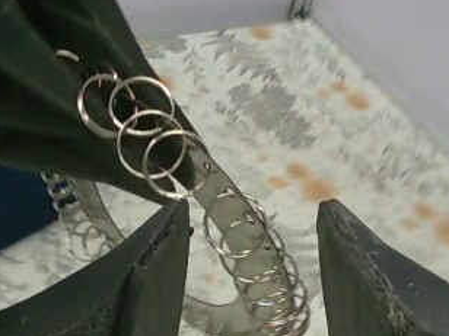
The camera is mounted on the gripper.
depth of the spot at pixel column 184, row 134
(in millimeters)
200 mm.

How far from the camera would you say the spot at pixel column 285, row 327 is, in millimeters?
214 mm.

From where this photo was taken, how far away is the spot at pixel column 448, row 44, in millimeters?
806 mm.

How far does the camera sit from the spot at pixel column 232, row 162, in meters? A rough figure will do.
0.73 m.

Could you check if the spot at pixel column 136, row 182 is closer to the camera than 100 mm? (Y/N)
N.

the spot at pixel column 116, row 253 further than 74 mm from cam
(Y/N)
Y.

